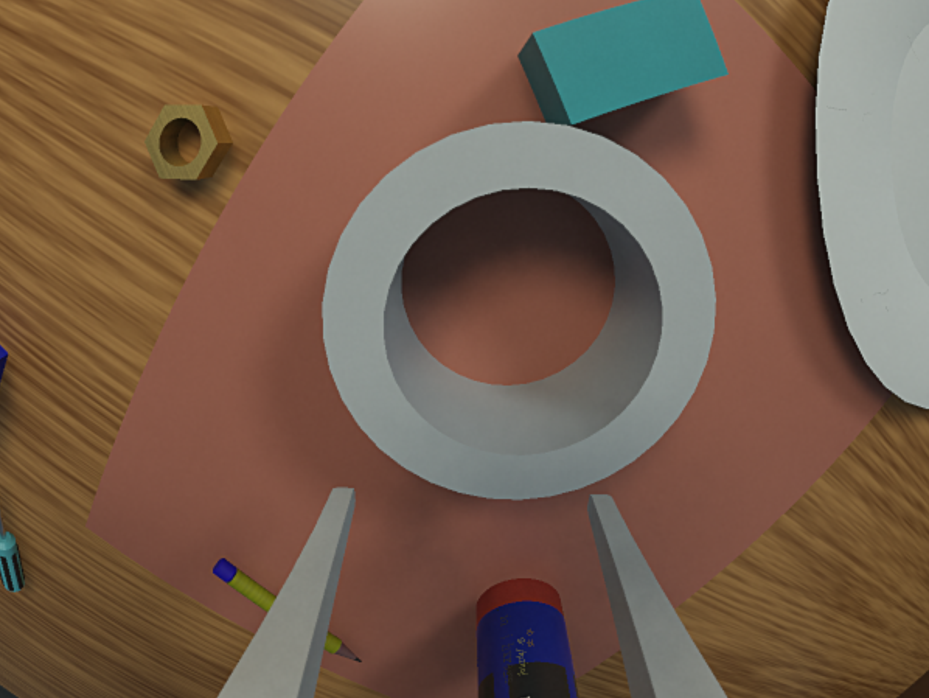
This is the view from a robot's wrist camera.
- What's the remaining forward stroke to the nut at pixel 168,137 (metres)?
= 0.067
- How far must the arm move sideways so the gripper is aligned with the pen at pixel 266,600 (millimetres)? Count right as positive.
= -98
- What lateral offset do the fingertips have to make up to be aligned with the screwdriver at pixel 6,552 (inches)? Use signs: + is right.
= -11.1
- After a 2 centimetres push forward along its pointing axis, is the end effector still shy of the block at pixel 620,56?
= Yep.
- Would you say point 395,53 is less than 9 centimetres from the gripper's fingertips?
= Nope.
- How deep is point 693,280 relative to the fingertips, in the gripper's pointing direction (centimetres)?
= 2.2
